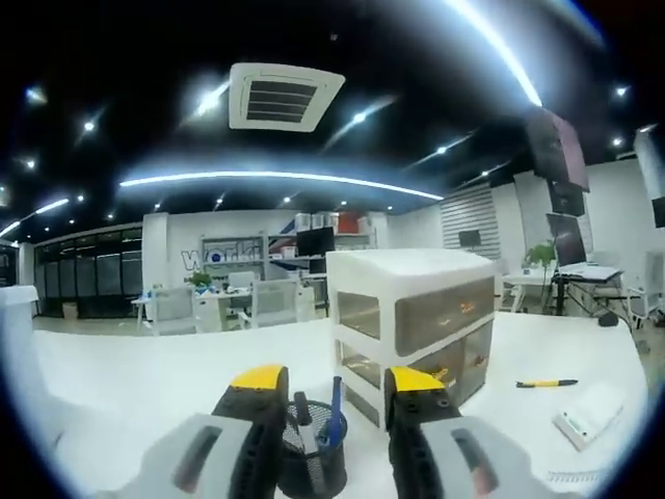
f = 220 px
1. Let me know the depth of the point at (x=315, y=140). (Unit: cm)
273.2 cm.
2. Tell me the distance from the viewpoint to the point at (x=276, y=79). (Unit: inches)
48.5 in.
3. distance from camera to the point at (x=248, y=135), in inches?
93.0 in.
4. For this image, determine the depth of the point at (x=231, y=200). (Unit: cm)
441.2 cm.
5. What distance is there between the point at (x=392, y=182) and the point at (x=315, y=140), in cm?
210.4 cm.
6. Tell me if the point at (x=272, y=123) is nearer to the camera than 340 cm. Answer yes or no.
Yes.
